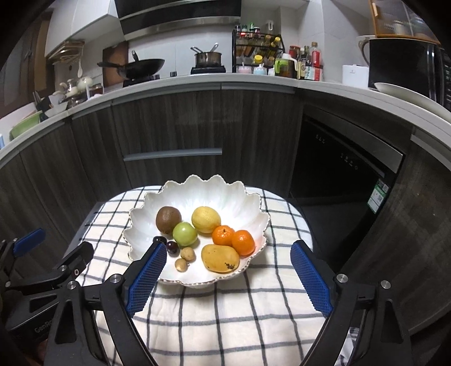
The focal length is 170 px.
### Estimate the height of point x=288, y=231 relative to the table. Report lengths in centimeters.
It's 0.0 cm up.

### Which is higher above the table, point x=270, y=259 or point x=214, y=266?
It's point x=214, y=266.

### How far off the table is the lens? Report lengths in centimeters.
The camera is at 29.2 cm.

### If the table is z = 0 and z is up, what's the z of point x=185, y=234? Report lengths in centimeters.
Its height is 4.3 cm.

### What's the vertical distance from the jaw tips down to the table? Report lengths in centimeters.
The drop is 18.6 cm.

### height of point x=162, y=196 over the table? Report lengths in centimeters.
It's 4.8 cm up.

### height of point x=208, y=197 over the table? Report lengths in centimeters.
Its height is 2.5 cm.

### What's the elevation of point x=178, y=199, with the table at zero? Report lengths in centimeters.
It's 3.0 cm up.

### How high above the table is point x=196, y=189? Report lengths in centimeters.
It's 4.4 cm up.

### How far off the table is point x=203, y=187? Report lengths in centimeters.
Its height is 4.7 cm.

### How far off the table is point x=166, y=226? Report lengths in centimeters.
It's 4.2 cm up.

